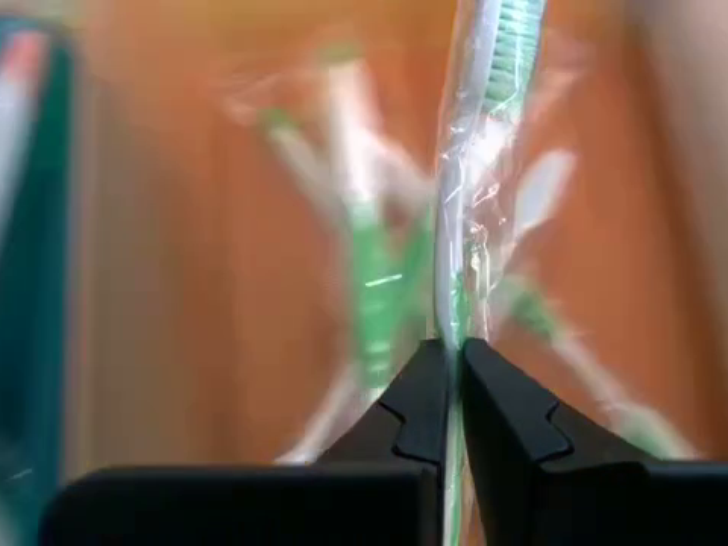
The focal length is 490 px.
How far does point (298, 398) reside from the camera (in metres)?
0.17

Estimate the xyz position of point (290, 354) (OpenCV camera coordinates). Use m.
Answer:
(-0.024, 0.028, 0.170)

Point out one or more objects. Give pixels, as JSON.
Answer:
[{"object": "toothbrush", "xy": [466, 182]}]

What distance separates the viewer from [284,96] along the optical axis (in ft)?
0.62

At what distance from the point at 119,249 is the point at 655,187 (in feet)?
0.64

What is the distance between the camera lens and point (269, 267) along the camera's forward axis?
17.8 centimetres

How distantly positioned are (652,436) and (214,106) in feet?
0.63

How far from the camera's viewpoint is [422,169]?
175mm

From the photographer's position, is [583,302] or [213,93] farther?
[213,93]

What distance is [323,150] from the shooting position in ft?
0.60

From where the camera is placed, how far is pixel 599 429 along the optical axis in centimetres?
6.2

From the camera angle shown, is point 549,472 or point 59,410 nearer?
point 549,472

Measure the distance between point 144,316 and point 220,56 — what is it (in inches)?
3.97

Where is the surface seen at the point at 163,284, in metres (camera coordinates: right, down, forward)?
(-0.068, 0.004, 0.175)

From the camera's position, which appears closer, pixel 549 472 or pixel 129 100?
pixel 549 472

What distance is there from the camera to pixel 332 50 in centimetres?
18.9

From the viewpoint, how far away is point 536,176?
6.79 inches

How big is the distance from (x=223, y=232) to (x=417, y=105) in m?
0.09
